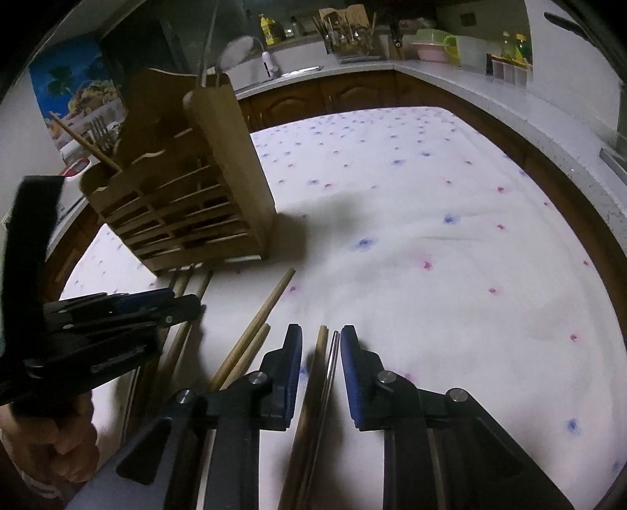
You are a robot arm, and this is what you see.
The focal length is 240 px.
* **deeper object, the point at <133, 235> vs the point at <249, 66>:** The point at <249, 66>.
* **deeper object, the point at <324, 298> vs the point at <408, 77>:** The point at <408, 77>.
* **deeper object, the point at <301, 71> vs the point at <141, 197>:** The point at <301, 71>.
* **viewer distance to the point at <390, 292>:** 145 millimeters.
